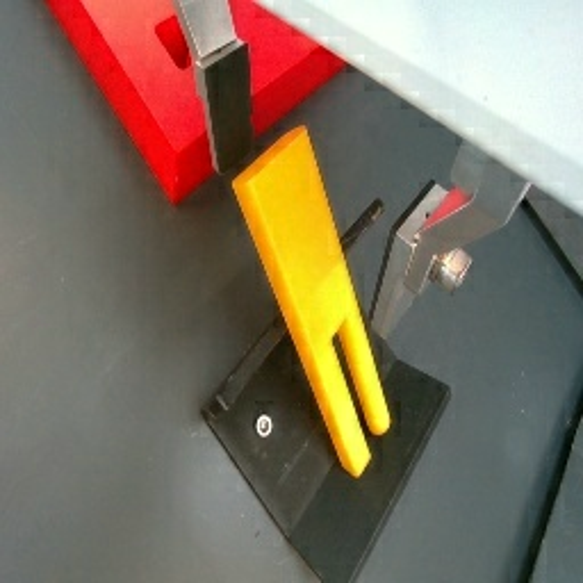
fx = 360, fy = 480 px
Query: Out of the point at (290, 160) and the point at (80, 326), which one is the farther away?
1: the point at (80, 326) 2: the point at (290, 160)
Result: 1
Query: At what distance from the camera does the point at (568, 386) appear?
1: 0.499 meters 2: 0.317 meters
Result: 2
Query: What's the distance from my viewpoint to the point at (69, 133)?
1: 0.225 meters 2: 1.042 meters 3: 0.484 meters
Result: 1
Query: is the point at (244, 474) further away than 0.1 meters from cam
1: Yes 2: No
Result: 1
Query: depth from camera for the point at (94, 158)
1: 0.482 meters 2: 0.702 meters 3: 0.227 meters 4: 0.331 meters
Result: 3
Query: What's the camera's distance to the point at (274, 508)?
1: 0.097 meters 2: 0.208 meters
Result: 2
